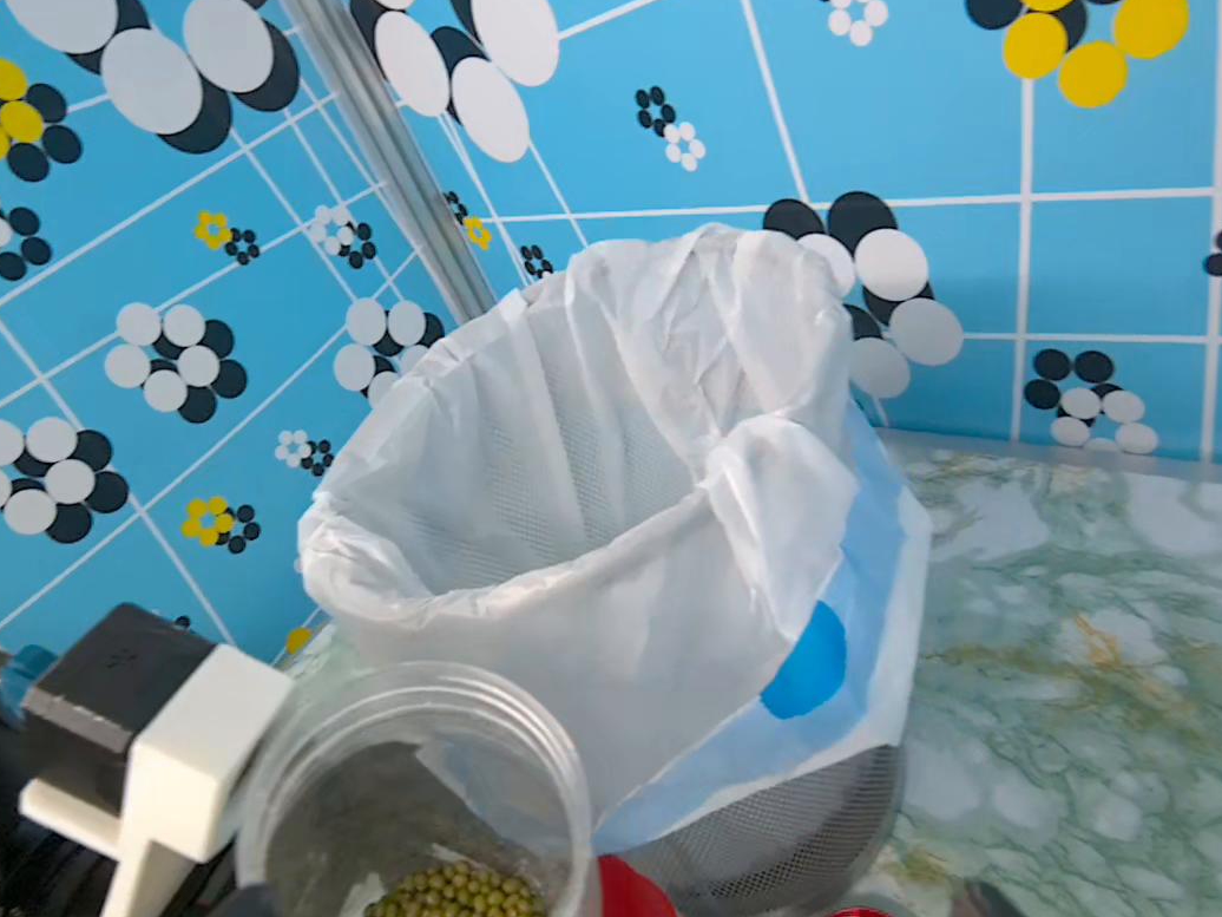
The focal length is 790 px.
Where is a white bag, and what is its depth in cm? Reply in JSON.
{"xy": [584, 505], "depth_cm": 47.4}
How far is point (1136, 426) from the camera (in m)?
0.548
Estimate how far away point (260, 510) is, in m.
0.793
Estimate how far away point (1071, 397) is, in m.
0.566
